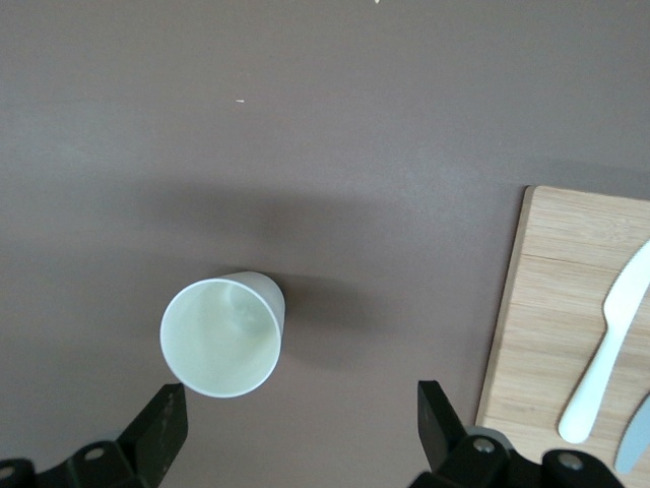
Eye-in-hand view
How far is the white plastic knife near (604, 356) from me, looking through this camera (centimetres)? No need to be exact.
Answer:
29 centimetres
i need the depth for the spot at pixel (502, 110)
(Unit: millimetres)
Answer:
292 millimetres
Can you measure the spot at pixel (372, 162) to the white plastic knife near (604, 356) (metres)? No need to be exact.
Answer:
0.23 metres
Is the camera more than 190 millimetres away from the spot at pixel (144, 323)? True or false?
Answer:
true
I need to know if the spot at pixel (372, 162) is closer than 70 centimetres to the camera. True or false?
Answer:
true
